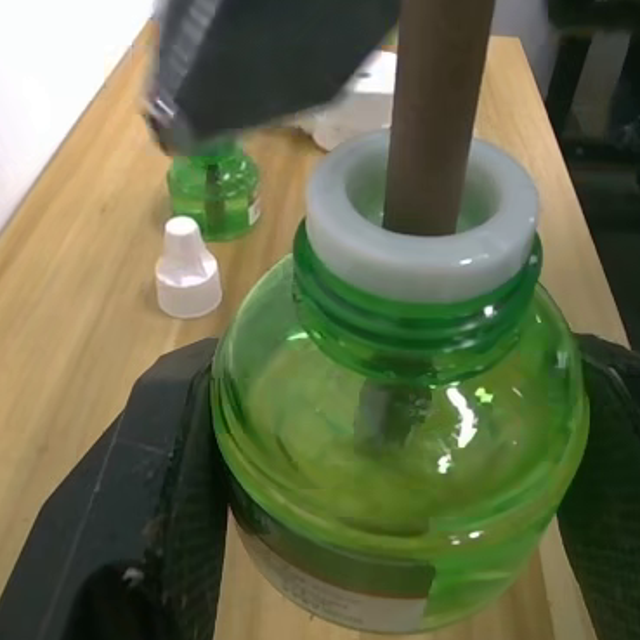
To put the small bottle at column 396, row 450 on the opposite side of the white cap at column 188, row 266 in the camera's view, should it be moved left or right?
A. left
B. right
A. left
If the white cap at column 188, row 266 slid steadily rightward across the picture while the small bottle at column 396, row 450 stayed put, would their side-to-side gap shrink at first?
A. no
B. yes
B. yes
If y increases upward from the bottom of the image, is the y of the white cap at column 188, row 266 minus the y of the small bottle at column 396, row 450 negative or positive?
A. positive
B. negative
A. positive
